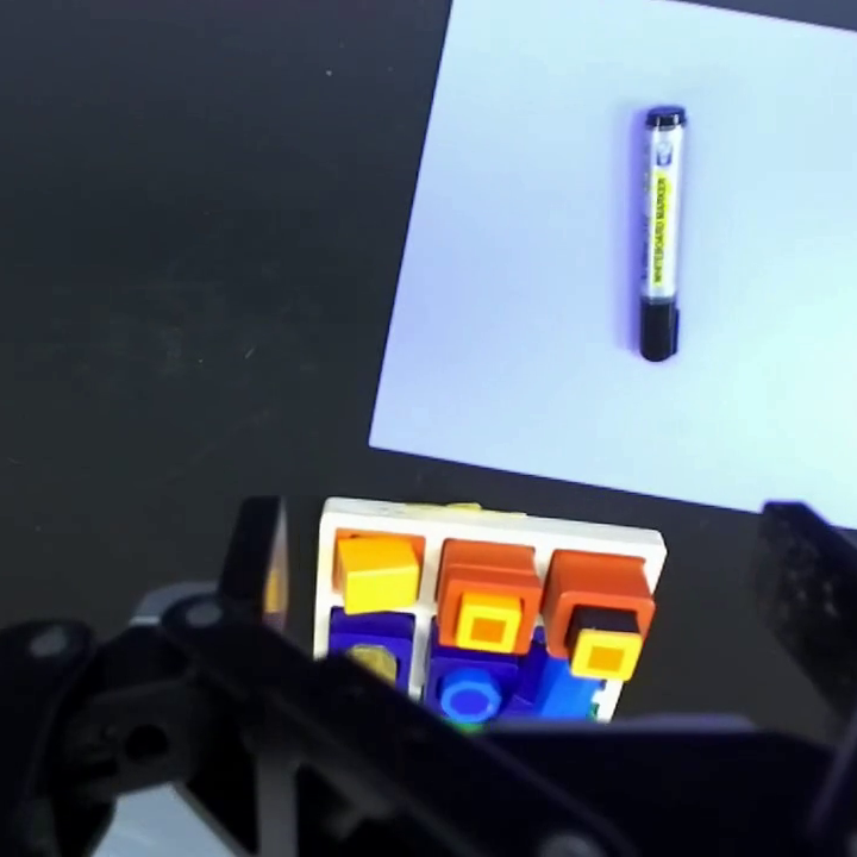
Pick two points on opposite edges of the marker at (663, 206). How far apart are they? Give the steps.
Actual size ~ 12.7 cm
Endpoints: (659, 361), (666, 106)
Size in the image = sqrt((666 - 659)**2 + (361 - 106)**2) = 255 px
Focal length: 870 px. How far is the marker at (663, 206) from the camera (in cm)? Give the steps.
Depth = focal length * actual size / size in the image = 870 * 12.7 / 255 = 43.3 cm
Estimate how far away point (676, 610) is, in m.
0.573
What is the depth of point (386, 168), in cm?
43.4
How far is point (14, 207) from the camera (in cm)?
46.5
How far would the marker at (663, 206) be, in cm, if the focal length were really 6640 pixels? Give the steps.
Depth = focal length * actual size / size in the image = 6640 * 12.7 / 255 = 330.7 cm
